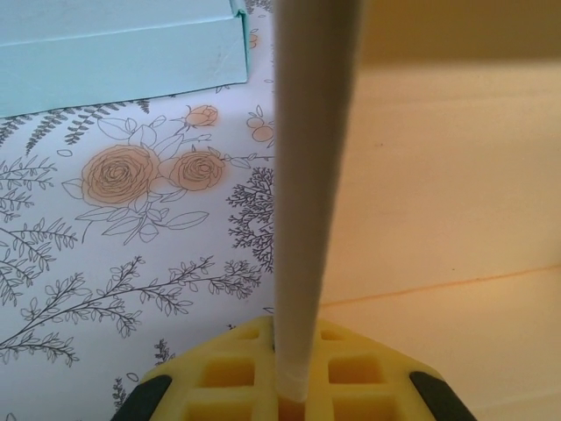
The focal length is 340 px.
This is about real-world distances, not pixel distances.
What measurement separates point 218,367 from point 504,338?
0.349 feet

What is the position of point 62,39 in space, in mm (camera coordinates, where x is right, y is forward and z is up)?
(-112, 171, 87)

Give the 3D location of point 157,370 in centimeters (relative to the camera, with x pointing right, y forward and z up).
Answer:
(-2.4, 6.5, -3.0)

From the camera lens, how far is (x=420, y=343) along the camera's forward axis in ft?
0.384

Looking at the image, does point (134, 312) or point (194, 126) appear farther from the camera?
point (194, 126)

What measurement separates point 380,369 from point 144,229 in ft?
0.436

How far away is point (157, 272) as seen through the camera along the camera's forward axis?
0.501ft

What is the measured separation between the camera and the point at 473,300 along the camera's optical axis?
126mm

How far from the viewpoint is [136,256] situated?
0.156 metres

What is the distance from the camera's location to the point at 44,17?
0.587 ft

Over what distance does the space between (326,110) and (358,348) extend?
0.181ft

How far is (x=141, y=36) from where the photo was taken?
178 mm

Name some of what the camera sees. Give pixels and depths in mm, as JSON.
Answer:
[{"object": "box floor", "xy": [438, 220], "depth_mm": 110}]

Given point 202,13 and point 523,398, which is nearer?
point 523,398

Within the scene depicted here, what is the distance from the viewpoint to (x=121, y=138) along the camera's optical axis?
193 millimetres

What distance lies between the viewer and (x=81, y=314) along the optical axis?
143mm

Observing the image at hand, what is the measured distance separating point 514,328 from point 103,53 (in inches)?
8.96

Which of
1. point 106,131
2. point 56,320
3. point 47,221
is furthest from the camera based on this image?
point 106,131
